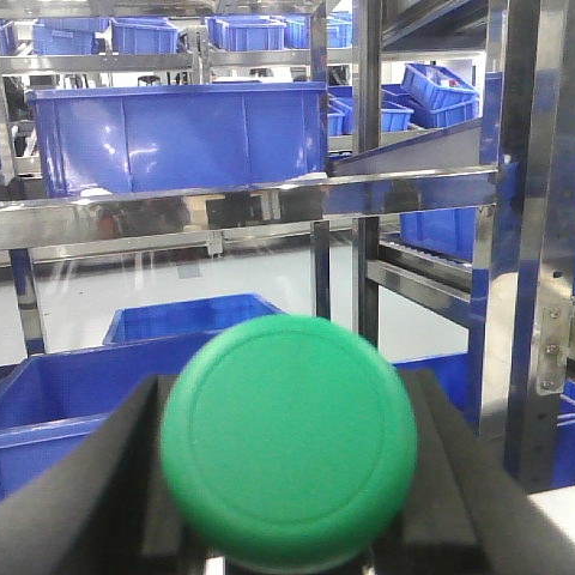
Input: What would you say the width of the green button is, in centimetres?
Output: That'd be about 3.5 cm.
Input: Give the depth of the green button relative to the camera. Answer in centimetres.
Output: The green button sits about 8.1 cm away.
